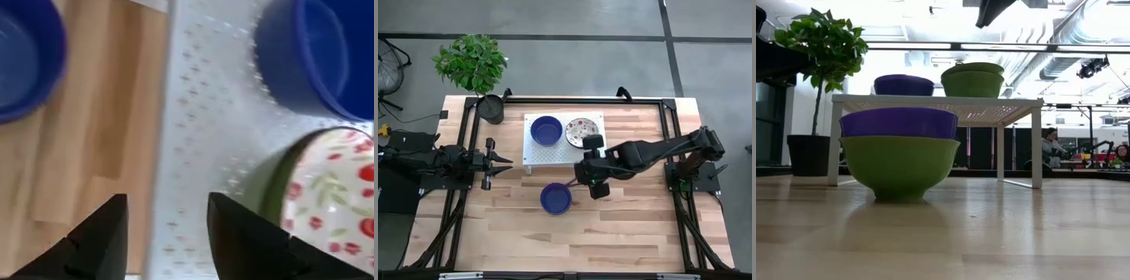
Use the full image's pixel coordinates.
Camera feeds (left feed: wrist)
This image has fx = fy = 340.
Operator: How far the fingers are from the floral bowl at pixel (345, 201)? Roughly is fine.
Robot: 7in
